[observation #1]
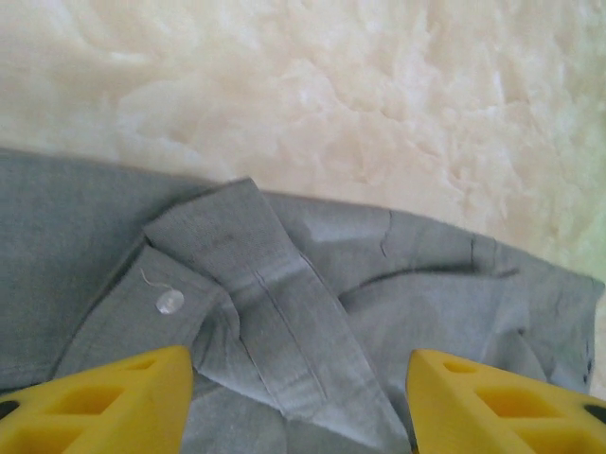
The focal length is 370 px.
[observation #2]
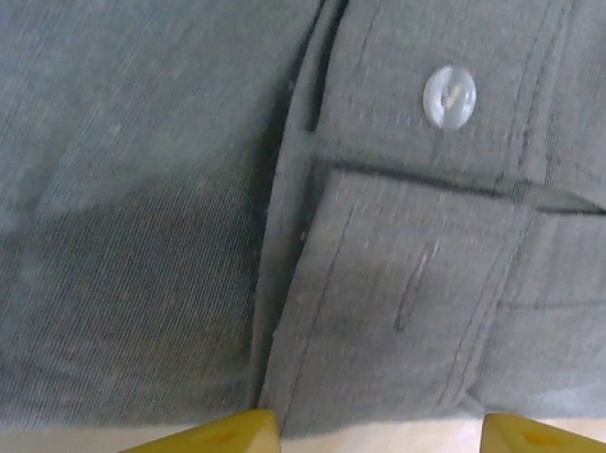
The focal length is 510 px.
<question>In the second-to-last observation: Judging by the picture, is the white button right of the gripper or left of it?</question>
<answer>Left.</answer>
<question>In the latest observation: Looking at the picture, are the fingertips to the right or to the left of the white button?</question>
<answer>Left.</answer>
